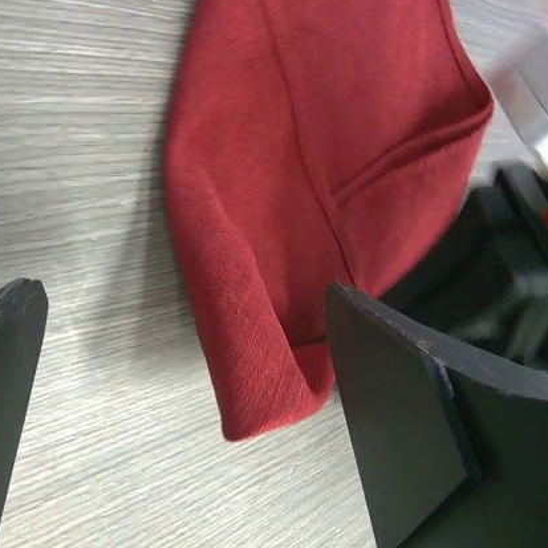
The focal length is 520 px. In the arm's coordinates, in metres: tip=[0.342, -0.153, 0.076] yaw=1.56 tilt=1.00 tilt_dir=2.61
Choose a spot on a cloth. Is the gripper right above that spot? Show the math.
Cloth: pixel (332, 104)
Where the gripper would land: (84, 273)
Gap right in the picture ~ 0.144 m
Gap up in the picture ~ 0.080 m
Picture right, in the arm's axes = (cos(yaw), sin(yaw)) = (cos(1.56), sin(1.56)) = (0.011, 1.000)
Picture up, in the arm's axes = (-sin(yaw), cos(yaw)) = (-1.000, 0.011)
Move = gap right * picture right + gap up * picture up = 0.144 * (0.011, 1.000) + 0.080 * (-1.000, 0.011) = (-0.078, 0.145) m
Target = tip + move = (0.342, -0.153) + (-0.078, 0.145) = (0.264, -0.008) m
Distance to move = sqrt((-0.078)**2 + 0.145**2) = 0.165 m
Lined up (within 0.02 m)? 0.165 >= 0.02, so no
